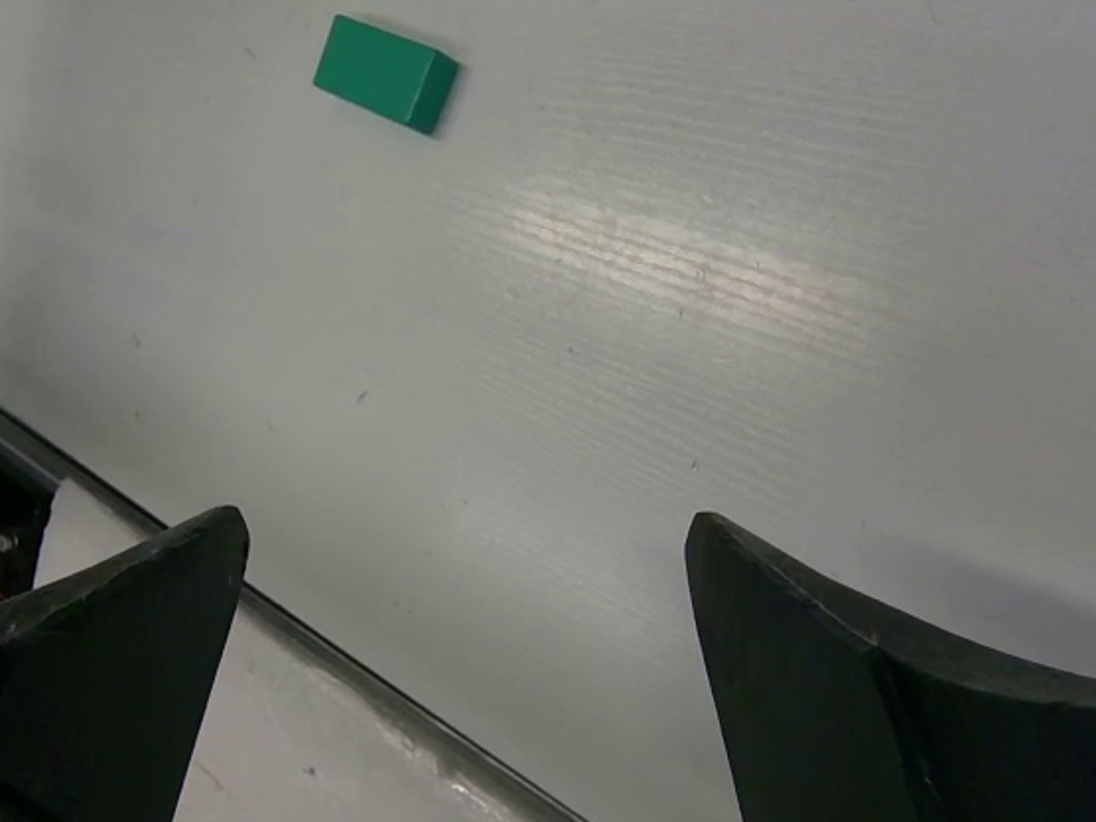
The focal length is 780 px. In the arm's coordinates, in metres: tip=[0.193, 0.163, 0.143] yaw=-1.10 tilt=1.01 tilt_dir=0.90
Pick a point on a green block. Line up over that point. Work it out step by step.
Green block: at (371, 68)
Where the gripper would land: (689, 489)
Offset right in the image ≈ -0.121 m
Offset up in the image ≈ 0.163 m
Image right, in the arm's axes = (cos(yaw), sin(yaw)) = (cos(-1.10), sin(-1.10)) = (0.454, -0.891)
Image up, in the arm's axes = (-sin(yaw), cos(yaw)) = (0.891, 0.454)
Move = offset right × image right + offset up × image up = -0.121 × (0.454, -0.891) + 0.163 × (0.891, 0.454) = (0.090, 0.182) m
New position = tip + move = (0.193, 0.163) + (0.090, 0.182) = (0.283, 0.345) m
Length of the move = √(0.090² + 0.182²) = 0.203 m
Already lined up (within 0.02 m)? 0.203 ≥ 0.02, so no
